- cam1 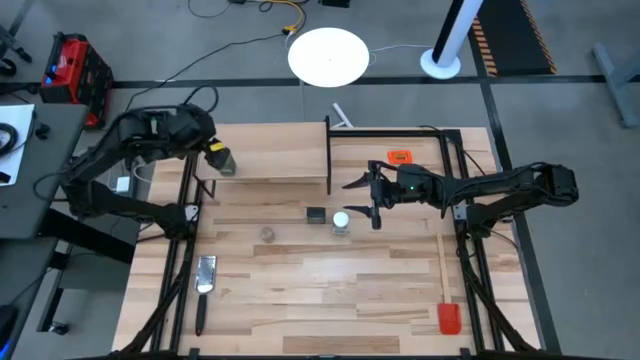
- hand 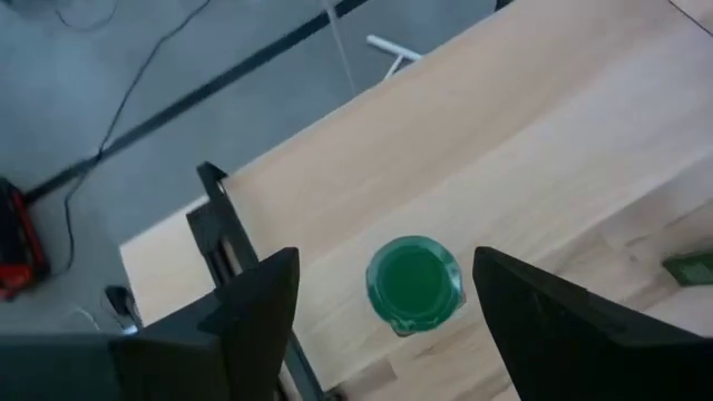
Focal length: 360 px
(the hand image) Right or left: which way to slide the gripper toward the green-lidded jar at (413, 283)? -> Right.
